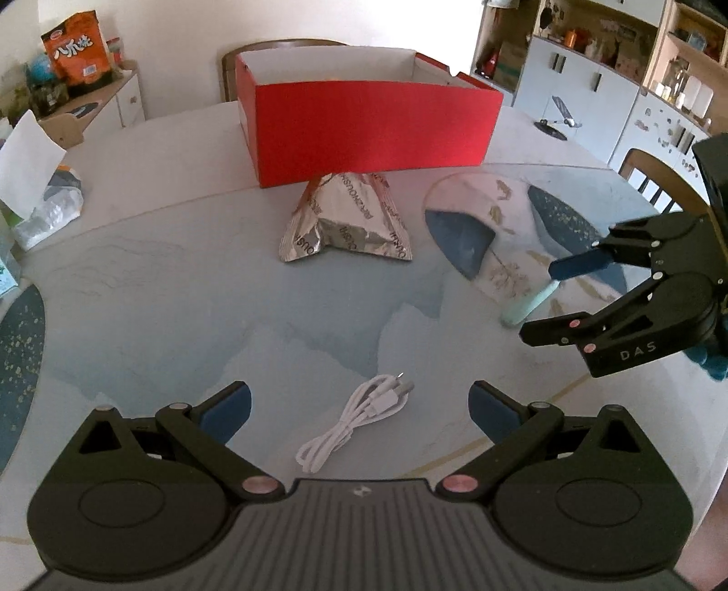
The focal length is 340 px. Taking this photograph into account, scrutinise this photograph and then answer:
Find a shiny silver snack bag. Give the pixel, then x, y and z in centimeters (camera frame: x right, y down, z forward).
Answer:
(347, 218), at (-1.0, -6.3, 24.9)

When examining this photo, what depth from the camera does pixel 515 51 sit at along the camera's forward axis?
6.399 feet

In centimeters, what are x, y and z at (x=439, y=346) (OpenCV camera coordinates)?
(5.2, 2.9, 22.0)

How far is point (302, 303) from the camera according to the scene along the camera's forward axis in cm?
23.3

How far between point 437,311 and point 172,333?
7.31 inches

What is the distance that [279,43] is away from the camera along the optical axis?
2.802 ft

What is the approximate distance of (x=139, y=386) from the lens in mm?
177

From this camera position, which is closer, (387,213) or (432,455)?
(432,455)

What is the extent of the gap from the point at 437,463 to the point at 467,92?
345 mm

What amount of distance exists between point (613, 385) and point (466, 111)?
309 millimetres

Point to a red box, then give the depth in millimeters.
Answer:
(368,129), 304 millimeters

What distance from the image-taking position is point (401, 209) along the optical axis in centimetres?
31.4

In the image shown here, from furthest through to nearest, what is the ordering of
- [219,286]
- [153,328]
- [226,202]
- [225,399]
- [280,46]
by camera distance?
[280,46]
[226,202]
[219,286]
[153,328]
[225,399]

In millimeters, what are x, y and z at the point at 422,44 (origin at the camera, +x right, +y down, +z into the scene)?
(238, -1009, 1030)

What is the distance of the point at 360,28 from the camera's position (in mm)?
920

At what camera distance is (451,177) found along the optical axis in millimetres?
368

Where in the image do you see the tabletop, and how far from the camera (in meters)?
[181,296], 0.225 meters

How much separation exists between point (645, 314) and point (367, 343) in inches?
6.54

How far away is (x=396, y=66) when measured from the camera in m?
0.437

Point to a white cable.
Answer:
(359, 418)

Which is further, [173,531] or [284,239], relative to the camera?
[284,239]
